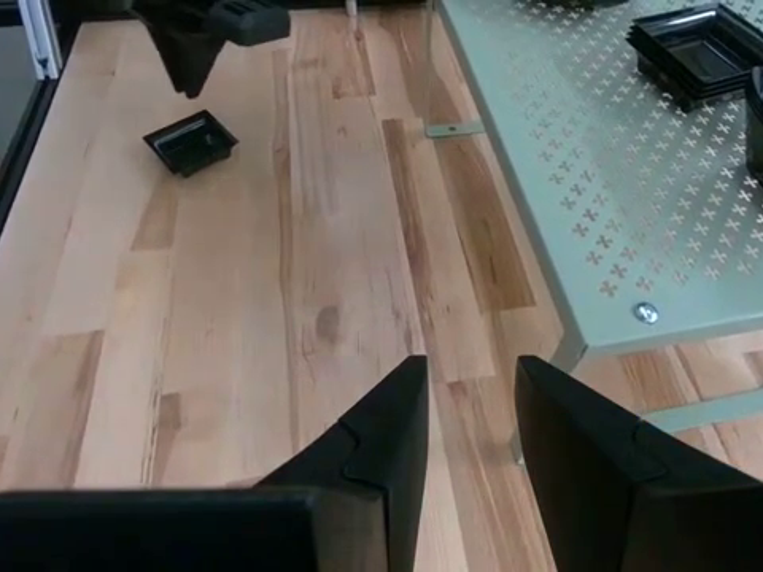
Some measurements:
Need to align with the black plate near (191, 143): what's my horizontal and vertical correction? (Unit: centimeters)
Left 22.2 centimeters, then up 1.5 centimeters
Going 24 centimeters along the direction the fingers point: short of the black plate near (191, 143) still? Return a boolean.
True
